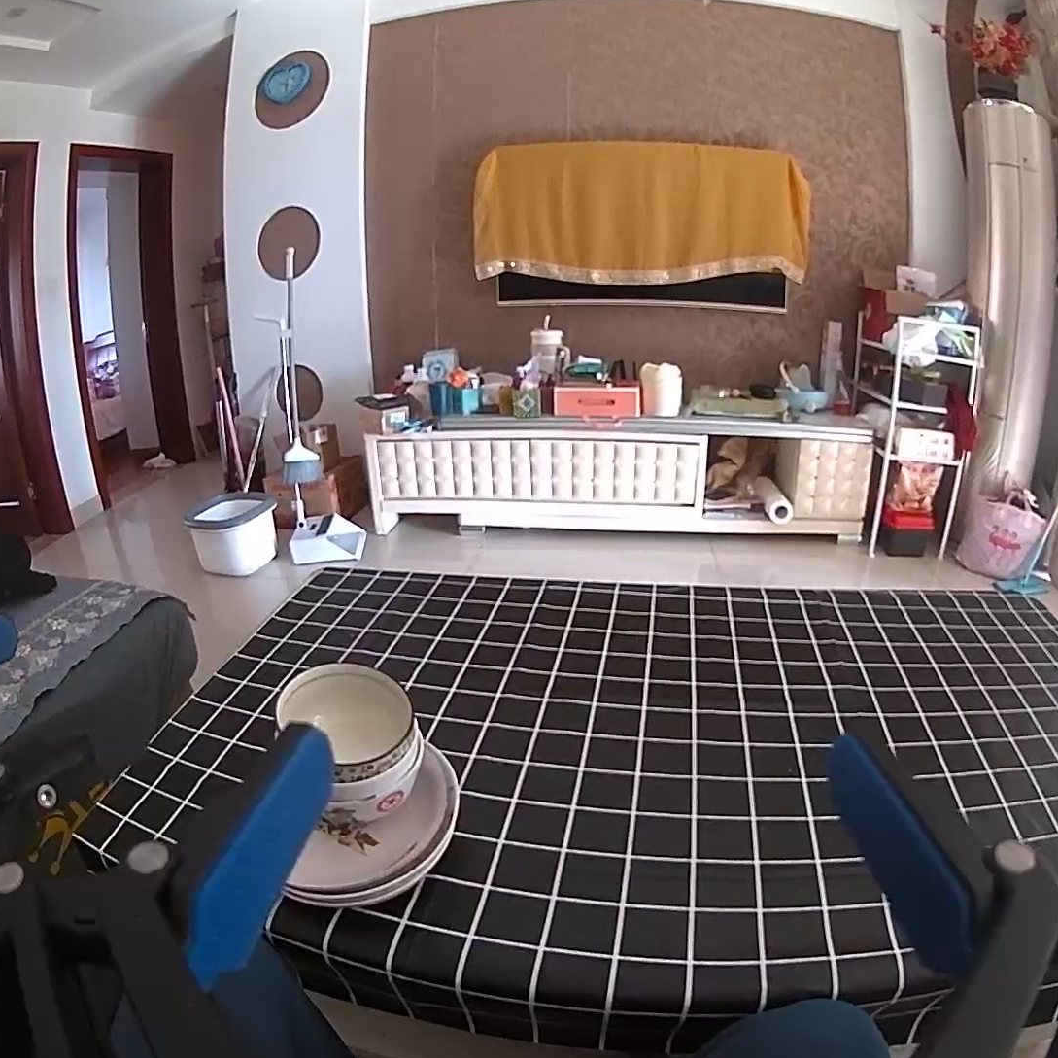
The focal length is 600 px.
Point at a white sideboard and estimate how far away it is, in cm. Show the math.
Location: (509, 473)
Edges: (618, 420), (618, 530)
Size in the image = 530 - 420 = 110 px
Physical size ≈ 36.6 cm
Distance = focal length * physical size / size in the image = 600 * 36.6 / 110 = 199.6 cm
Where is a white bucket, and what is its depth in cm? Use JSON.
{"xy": [234, 526], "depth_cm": 165.6}
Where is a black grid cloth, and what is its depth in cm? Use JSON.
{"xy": [650, 872], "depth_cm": 39.9}
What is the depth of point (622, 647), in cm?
67.6
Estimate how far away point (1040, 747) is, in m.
0.462
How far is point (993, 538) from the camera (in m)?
1.645
